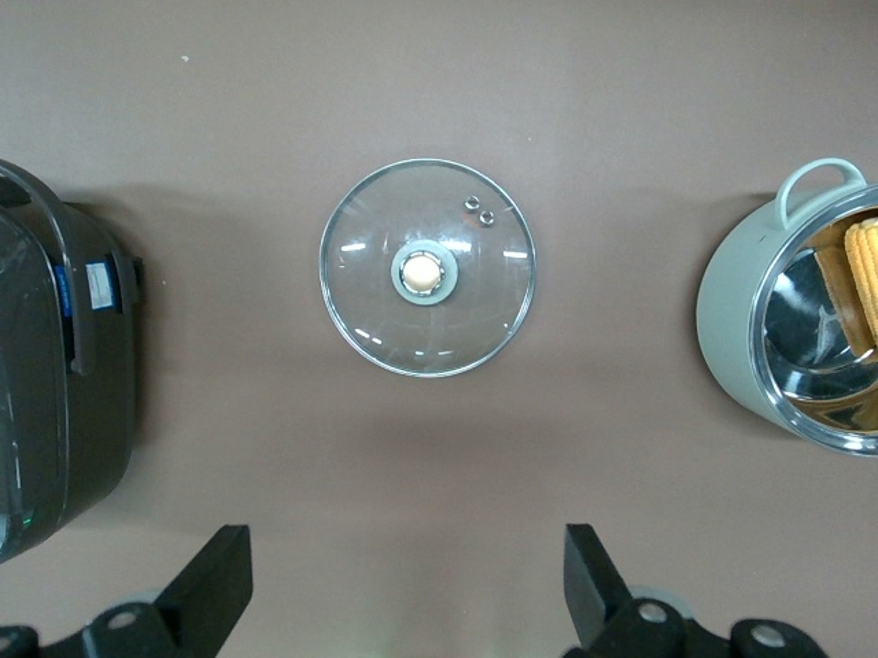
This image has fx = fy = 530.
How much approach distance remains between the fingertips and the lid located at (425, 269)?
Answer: 42.2 cm
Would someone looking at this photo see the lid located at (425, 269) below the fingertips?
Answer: no
